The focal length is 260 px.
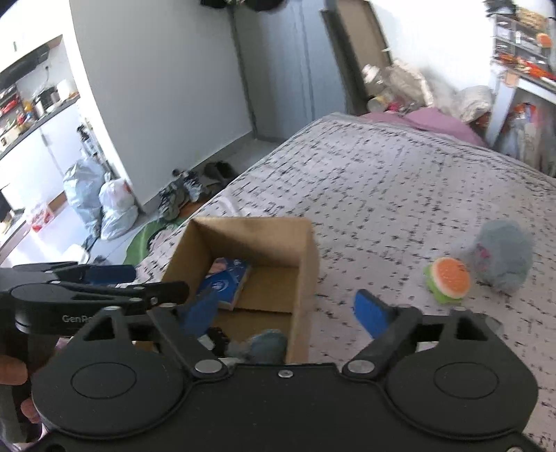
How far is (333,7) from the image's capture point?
0.604 meters

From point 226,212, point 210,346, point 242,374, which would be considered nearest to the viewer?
point 242,374

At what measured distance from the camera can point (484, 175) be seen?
42.0 cm

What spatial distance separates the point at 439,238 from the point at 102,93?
1348 mm

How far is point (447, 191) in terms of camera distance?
41.7 cm

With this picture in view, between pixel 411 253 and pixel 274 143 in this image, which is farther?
pixel 274 143

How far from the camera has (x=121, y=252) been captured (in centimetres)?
111.8

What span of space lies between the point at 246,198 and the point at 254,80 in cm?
130.0

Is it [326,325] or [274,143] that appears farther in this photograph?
[274,143]

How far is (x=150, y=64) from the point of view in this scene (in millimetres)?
969

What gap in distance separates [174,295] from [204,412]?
0.477 ft

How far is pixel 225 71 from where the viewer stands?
135.0cm

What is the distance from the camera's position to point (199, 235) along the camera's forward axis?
32.9cm

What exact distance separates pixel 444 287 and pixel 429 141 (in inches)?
16.82

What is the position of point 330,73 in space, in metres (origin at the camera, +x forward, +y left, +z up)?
(1.127, -0.227, 0.782)

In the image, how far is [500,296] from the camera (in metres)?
0.246

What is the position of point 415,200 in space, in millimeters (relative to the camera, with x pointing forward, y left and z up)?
(414, -227, 49)

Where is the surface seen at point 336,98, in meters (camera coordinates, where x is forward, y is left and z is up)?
(1.208, -0.266, 0.678)

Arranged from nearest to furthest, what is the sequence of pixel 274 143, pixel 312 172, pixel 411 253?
pixel 411 253 < pixel 312 172 < pixel 274 143

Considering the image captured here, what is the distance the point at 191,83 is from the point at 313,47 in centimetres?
68.9

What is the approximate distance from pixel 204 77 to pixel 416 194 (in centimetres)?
136.1

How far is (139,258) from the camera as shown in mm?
1068

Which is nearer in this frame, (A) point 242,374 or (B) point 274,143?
(A) point 242,374
